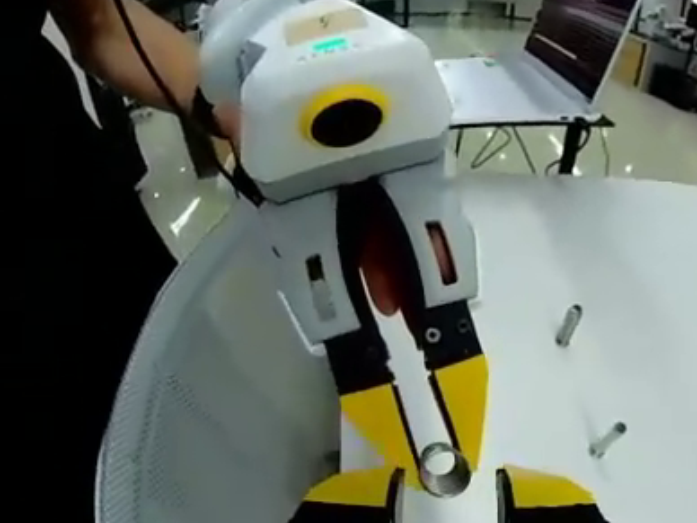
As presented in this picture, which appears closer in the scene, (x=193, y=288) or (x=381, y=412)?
(x=381, y=412)

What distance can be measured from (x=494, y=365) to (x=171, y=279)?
0.313 meters

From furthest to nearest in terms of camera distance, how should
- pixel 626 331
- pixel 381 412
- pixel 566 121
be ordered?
pixel 566 121, pixel 626 331, pixel 381 412

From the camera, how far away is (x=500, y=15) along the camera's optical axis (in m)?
4.606

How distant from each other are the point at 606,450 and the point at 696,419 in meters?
0.132

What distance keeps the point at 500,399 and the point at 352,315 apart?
0.253 metres

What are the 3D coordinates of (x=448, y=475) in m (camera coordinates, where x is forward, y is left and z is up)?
(0.126, -0.035, -0.082)

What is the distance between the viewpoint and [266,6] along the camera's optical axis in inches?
4.35

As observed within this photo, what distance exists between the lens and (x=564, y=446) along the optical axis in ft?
0.891

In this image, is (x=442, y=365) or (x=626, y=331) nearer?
(x=442, y=365)

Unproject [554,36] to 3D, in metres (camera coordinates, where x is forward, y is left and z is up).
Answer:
(0.550, -0.349, 0.441)

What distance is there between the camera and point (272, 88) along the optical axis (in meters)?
0.102

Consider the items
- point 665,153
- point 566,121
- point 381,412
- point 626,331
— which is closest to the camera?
point 381,412

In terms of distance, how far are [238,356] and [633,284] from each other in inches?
18.72

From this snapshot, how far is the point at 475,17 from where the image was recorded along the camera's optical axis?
476.5cm

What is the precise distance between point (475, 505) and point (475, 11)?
632.9 centimetres

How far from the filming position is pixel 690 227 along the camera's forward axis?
0.458m

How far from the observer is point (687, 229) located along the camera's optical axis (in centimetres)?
45.5

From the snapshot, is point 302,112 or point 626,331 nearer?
point 302,112

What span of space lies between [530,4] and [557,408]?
19.985 feet

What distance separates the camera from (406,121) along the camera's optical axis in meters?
0.118

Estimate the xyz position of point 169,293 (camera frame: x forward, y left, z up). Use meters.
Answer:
(0.281, 0.145, -0.021)

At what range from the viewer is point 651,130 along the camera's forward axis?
2.569 meters
